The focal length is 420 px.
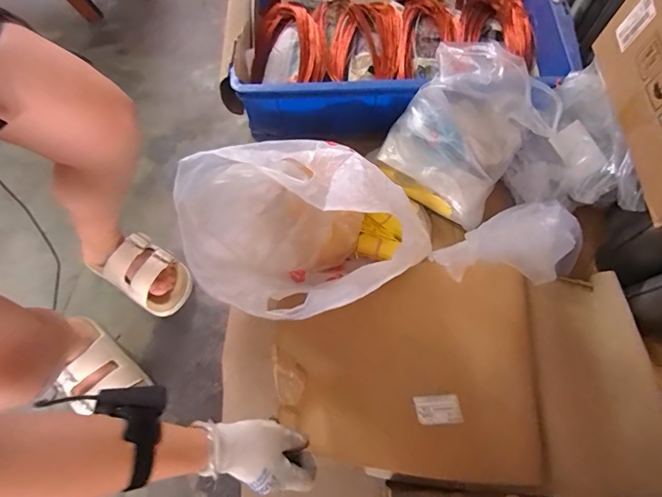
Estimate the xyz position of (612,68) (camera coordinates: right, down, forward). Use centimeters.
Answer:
(46.4, -29.7, 69.6)

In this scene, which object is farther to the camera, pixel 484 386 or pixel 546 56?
pixel 546 56

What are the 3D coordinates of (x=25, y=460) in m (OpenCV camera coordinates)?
(-0.244, 0.169, 0.336)

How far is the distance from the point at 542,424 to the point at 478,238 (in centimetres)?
31.4

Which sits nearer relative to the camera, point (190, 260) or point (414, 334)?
point (190, 260)

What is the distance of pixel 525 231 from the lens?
695 millimetres

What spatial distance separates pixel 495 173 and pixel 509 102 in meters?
0.126

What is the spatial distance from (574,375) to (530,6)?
0.764 m

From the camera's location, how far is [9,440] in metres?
0.341

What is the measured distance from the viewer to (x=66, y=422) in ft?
1.255

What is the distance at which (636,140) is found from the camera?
0.648 meters

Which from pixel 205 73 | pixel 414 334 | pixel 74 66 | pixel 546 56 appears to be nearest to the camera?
pixel 74 66

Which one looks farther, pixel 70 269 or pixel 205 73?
pixel 205 73

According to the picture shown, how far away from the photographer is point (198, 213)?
0.660 m

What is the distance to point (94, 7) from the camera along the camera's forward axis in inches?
48.84

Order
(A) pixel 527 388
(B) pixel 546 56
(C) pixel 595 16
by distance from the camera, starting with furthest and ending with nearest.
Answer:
(C) pixel 595 16 → (B) pixel 546 56 → (A) pixel 527 388

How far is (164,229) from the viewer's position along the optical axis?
1045 mm

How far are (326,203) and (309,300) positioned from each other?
14.1 cm

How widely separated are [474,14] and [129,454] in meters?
1.033

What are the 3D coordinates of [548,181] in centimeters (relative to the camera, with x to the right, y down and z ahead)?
(41.6, -12.8, 80.5)

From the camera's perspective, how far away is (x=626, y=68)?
667 millimetres

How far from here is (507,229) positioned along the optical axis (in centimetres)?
69.7

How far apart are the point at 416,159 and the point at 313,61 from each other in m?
0.335
